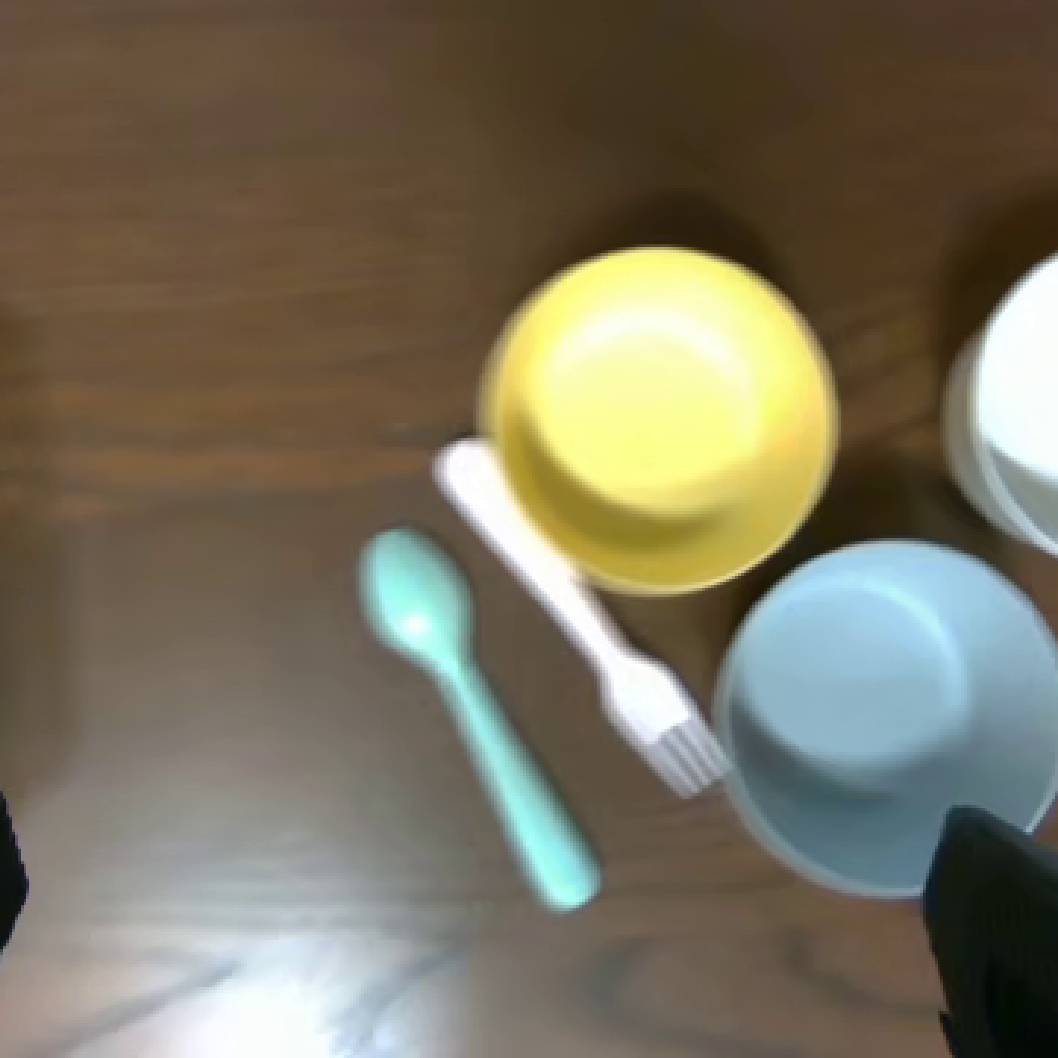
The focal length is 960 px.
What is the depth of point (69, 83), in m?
0.376
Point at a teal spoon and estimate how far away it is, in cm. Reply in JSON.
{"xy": [418, 603], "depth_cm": 36.6}
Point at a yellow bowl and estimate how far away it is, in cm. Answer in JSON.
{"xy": [659, 415], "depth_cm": 36.9}
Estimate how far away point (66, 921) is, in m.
0.367
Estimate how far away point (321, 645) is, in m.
0.369
